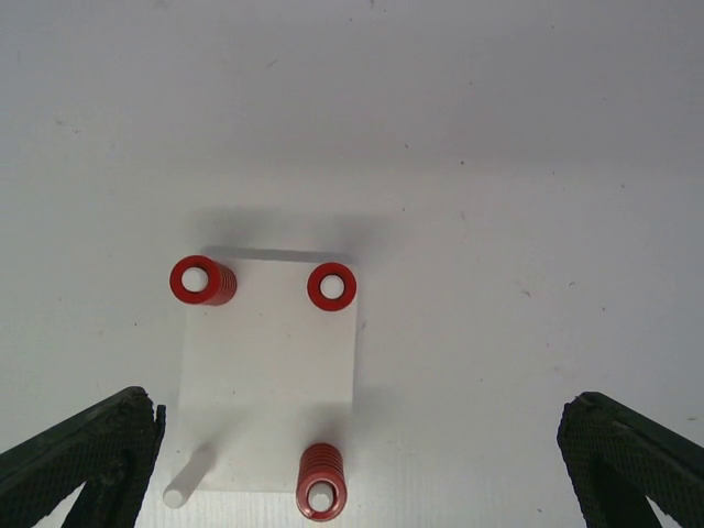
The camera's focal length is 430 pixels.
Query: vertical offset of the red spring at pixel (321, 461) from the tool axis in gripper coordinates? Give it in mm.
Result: 153 millimeters down
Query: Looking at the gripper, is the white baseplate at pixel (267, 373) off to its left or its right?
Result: Left
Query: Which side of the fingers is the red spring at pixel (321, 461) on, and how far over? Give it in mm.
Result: 20 millimeters left
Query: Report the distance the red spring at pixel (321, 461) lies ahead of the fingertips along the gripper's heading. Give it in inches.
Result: 4.4 inches
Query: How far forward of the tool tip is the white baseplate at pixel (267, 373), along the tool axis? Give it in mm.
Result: 166 millimeters
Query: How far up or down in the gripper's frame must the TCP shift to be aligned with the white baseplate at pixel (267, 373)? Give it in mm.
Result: 129 millimeters down
